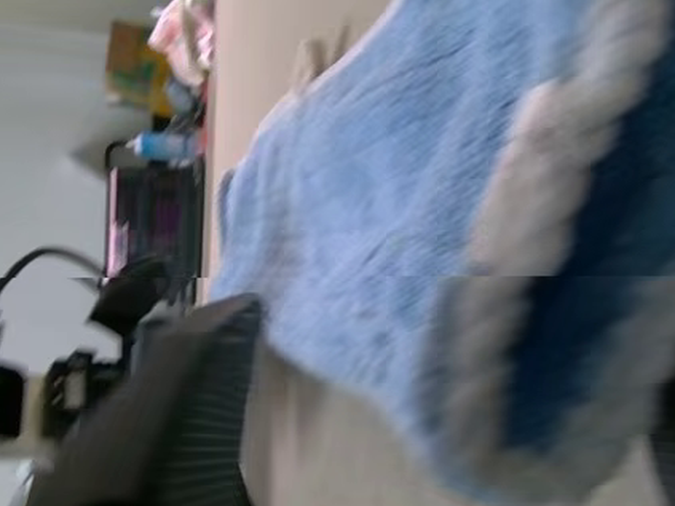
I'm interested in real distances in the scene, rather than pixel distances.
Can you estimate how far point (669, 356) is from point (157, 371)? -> ~5.9 centimetres
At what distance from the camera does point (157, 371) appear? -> ~7.4 centimetres
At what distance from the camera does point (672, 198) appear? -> ~7.1 centimetres
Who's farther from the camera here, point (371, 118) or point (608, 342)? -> point (371, 118)
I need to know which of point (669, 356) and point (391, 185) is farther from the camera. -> point (391, 185)
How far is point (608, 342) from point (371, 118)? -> ~8.7 centimetres
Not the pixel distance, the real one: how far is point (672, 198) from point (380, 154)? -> ~7.4 centimetres
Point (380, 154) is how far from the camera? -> ~13.7 centimetres
